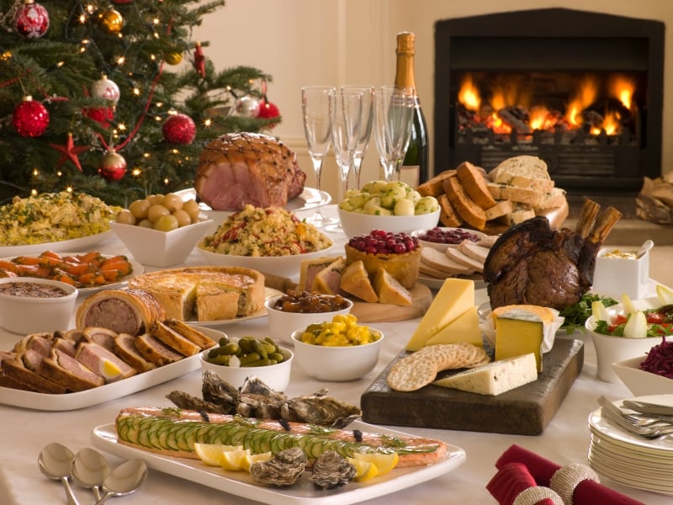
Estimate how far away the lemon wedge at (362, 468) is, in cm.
182.5
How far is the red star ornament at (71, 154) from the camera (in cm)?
407.1
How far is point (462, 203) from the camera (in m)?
3.048
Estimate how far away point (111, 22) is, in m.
4.540
